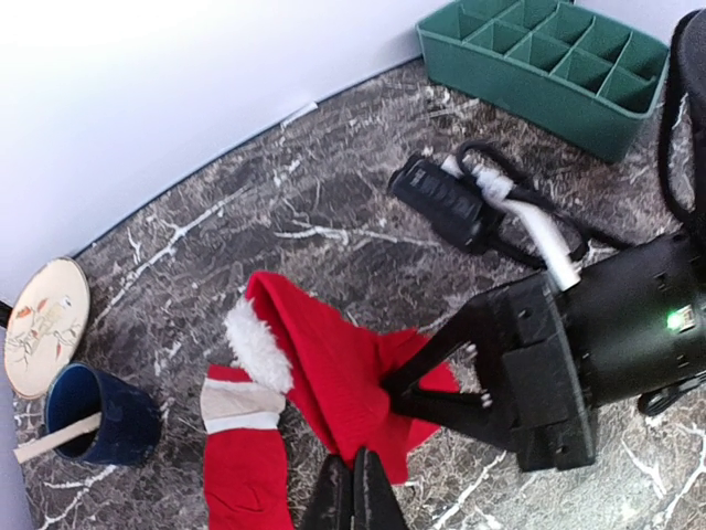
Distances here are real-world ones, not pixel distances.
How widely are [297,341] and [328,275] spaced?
0.891 feet

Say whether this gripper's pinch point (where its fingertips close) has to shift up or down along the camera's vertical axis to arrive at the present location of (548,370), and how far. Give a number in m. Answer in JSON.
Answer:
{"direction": "up", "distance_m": 0.021}

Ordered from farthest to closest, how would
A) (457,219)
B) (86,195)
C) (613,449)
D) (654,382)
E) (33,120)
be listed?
(86,195)
(33,120)
(613,449)
(457,219)
(654,382)

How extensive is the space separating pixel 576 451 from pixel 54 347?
0.534 meters

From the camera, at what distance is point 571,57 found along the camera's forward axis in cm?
37.0

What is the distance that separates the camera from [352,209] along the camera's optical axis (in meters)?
0.393

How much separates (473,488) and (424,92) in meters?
0.459

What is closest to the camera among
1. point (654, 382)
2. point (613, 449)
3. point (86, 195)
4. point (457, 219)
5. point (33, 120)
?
point (654, 382)

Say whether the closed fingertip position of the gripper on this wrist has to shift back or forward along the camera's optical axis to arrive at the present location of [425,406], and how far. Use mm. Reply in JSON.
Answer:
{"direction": "forward", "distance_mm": 74}

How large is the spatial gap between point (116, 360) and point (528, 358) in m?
0.416

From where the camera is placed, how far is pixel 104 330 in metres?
0.390

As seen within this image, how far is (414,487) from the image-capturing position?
255mm

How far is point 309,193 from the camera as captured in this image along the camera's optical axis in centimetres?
41.6

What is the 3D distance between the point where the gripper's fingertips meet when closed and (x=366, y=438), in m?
0.008

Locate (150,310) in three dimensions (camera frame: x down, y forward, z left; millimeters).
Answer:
(50, 387, 217)

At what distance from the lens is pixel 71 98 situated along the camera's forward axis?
0.335 meters

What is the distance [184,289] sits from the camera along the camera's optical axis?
0.390 m

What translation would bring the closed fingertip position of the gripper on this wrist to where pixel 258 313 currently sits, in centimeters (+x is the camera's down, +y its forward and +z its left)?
(-4.0, 0.3, 2.4)

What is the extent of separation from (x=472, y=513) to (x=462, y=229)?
0.225 metres

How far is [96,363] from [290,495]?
27.6 centimetres

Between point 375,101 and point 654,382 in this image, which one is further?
point 375,101

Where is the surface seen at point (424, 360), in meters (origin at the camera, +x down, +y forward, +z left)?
(0.042, 0.164, -0.036)

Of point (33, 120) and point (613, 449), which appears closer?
point (613, 449)

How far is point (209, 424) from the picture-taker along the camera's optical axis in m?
0.302

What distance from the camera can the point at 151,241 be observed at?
1.444ft

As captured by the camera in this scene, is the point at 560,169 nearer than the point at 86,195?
Yes

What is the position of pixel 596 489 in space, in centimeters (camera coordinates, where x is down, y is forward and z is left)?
(17.5, 21.6, -19.8)
